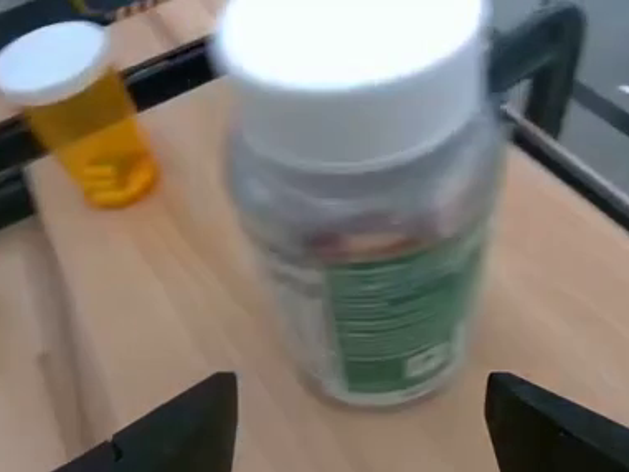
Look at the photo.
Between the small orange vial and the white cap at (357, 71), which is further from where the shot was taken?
The small orange vial

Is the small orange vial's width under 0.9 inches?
No

